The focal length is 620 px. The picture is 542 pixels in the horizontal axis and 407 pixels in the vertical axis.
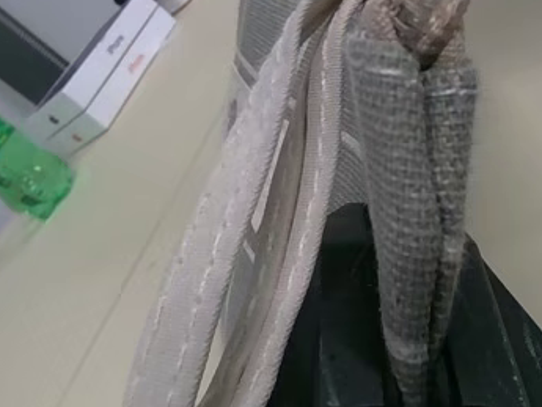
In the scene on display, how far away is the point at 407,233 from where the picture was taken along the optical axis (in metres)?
0.060

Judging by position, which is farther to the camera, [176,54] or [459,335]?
[176,54]

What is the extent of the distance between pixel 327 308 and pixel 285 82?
0.027 m

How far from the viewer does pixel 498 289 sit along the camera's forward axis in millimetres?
69

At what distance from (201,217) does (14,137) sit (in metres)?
0.514

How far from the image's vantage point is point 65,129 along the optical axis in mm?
614

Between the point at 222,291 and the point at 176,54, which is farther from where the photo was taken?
the point at 176,54

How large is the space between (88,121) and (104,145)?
4.3 cm

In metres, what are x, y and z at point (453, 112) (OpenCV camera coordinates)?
(0.018, -0.009, 0.059)

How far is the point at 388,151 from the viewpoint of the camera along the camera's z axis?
0.059 m

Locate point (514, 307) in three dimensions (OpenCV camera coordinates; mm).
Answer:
(27, 11, 67)

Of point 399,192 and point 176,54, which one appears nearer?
point 399,192

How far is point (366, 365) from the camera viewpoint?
61 millimetres

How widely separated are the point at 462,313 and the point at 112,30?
2.036 ft

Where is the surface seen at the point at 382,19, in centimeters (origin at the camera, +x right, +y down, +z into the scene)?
(1.2, -2.0, 6.5)

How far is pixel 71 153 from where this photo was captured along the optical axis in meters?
0.641

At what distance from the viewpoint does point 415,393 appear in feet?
0.204

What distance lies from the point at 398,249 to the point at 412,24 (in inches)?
0.94

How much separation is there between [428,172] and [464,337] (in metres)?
0.017

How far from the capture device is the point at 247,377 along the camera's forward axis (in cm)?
6.4

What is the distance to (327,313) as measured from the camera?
0.067 metres
